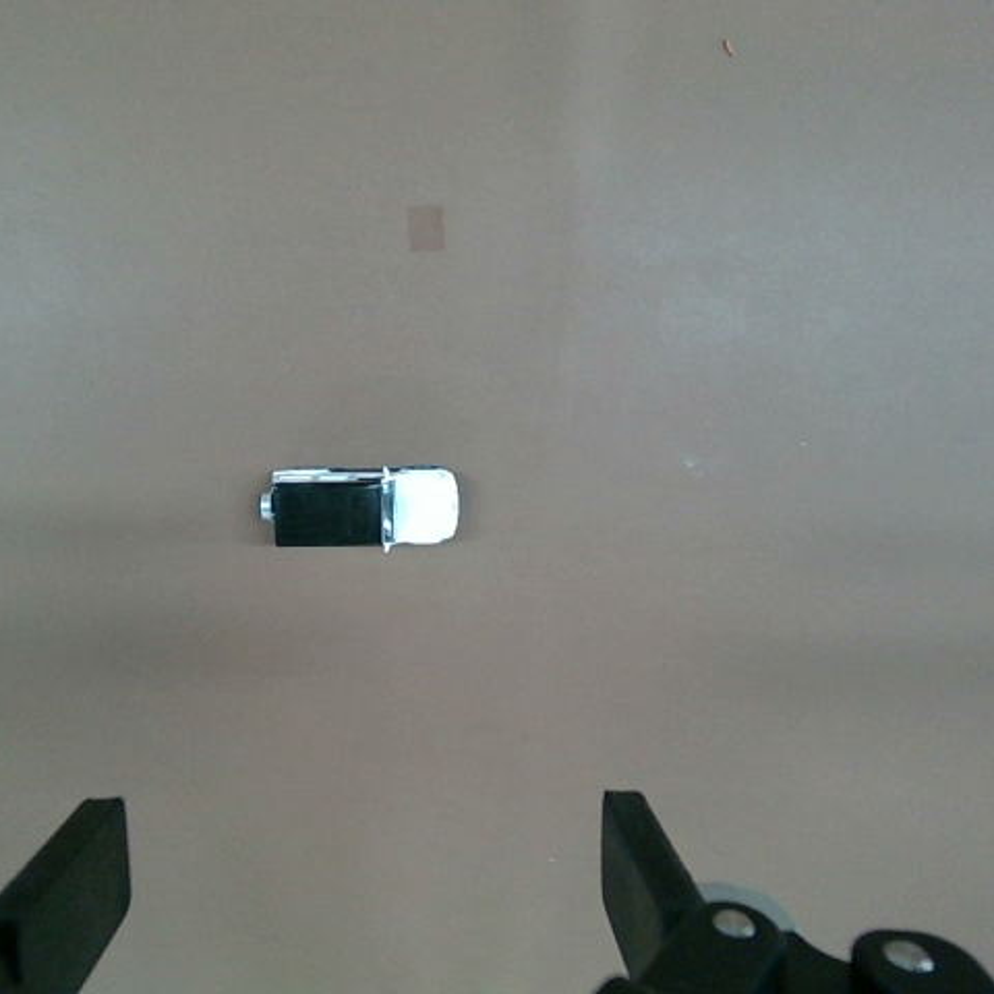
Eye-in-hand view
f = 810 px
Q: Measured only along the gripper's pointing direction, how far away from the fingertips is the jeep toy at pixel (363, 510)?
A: around 0.366 m
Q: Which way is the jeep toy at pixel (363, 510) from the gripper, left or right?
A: left
